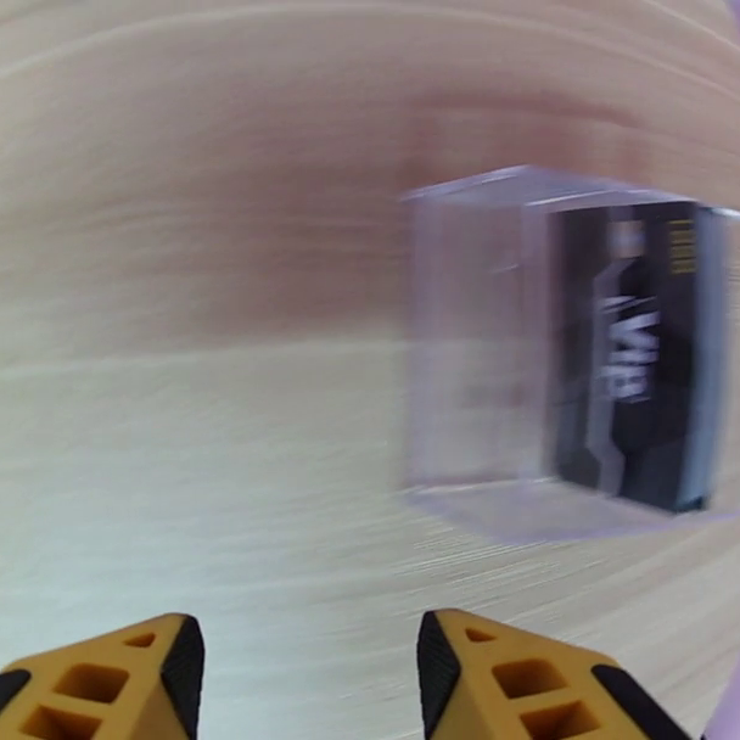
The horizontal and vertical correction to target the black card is 9.3 cm right and 4.6 cm up.
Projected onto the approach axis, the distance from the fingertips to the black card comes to 5.8 cm.
